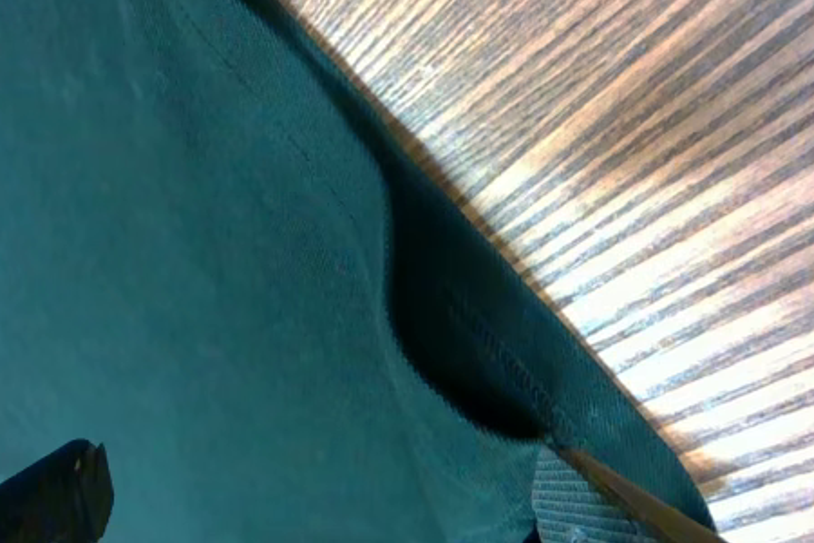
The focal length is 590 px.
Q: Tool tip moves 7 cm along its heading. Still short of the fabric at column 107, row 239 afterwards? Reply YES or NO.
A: YES
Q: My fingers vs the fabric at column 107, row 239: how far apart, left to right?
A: left 7.0 cm
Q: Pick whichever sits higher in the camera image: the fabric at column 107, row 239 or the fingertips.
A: the fabric at column 107, row 239
